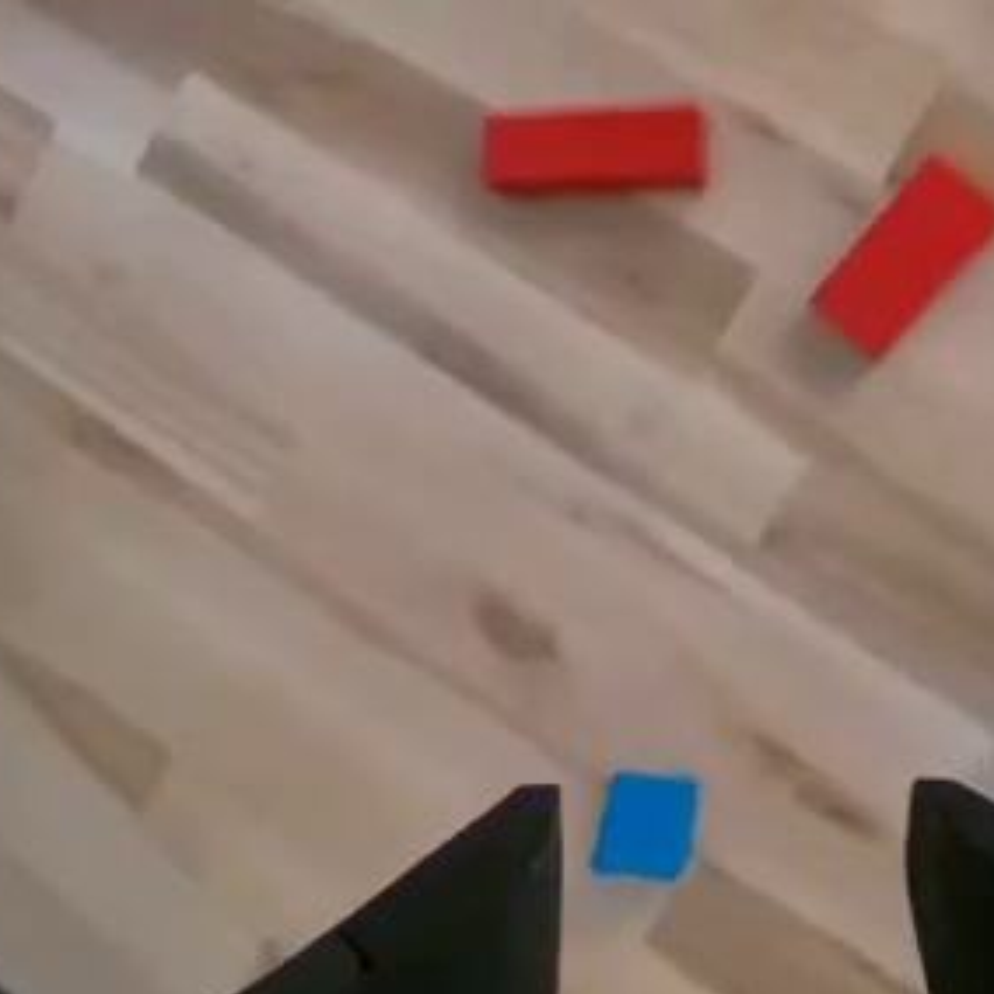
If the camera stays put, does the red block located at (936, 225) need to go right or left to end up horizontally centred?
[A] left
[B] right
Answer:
A
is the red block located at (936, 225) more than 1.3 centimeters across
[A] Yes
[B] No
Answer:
A
